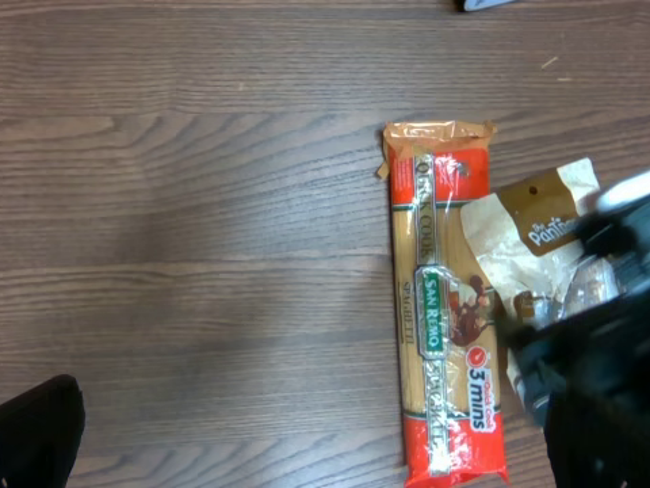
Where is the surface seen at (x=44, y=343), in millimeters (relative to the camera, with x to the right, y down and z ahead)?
(-235, 83, 355)

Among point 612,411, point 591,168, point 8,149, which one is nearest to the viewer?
point 612,411

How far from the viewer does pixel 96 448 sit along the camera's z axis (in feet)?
1.195

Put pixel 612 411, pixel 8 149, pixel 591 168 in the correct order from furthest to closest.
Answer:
pixel 591 168 > pixel 8 149 > pixel 612 411

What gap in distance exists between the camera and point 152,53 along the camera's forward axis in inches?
14.27

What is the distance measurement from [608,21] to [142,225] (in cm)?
47.2

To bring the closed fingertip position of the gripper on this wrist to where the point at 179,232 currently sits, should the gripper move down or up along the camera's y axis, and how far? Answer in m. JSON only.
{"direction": "up", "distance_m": 0.044}

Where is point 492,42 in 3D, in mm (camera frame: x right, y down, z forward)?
(153, -185, 408)

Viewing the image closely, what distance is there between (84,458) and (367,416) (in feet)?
0.812

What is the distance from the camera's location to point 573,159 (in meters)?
0.424

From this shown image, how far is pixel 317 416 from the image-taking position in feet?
1.288

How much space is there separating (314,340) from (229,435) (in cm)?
11.1

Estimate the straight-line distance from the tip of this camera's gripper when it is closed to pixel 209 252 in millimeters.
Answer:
296

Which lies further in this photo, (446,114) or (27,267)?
(446,114)

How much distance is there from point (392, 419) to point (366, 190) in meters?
0.210

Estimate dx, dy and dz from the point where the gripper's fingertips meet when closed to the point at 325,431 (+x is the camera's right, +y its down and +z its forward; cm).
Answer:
(0.5, 13.5, 29.9)

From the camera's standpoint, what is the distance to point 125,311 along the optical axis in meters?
0.365

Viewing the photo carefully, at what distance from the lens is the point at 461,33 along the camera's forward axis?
1.324 ft

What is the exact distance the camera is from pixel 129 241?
363 mm

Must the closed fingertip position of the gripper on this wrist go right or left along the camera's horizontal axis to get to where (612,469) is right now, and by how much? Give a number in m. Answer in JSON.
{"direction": "right", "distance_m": 0.052}

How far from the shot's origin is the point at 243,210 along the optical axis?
1.238 ft

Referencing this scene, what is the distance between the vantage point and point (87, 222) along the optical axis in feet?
1.174

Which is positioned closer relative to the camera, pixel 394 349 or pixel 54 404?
pixel 54 404

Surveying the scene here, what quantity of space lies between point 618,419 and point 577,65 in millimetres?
443

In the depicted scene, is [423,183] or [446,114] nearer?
[423,183]

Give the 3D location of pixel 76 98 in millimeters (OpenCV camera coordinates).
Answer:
(-205, -120, 354)

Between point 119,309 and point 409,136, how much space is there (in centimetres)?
28.7
